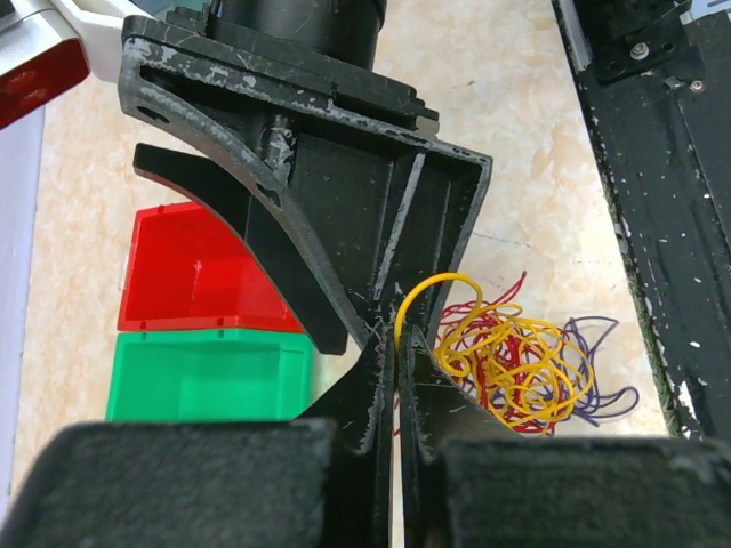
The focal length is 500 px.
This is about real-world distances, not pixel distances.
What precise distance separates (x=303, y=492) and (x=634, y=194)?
15.90 inches

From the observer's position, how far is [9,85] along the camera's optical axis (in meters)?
0.14

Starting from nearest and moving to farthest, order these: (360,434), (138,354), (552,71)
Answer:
(360,434) < (552,71) < (138,354)

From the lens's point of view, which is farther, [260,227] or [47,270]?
[47,270]

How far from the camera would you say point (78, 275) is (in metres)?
0.64

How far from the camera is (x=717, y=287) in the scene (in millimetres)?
329

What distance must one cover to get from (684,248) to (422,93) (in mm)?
270

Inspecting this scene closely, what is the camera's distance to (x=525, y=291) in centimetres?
39.1

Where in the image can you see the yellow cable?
[441, 277]

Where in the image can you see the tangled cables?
(512, 365)

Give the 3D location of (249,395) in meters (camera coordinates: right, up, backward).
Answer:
(-0.111, -0.117, -0.482)

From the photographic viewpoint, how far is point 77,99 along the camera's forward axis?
2.393ft

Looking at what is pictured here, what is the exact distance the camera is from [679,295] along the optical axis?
1.116ft

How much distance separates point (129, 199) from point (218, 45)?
0.57m

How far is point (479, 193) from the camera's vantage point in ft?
0.48

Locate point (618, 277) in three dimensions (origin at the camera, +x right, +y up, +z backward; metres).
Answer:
(0.192, -0.003, -0.362)

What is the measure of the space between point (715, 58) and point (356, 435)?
0.44 metres

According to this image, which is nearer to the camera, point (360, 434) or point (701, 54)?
point (360, 434)

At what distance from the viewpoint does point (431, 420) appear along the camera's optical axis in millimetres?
79
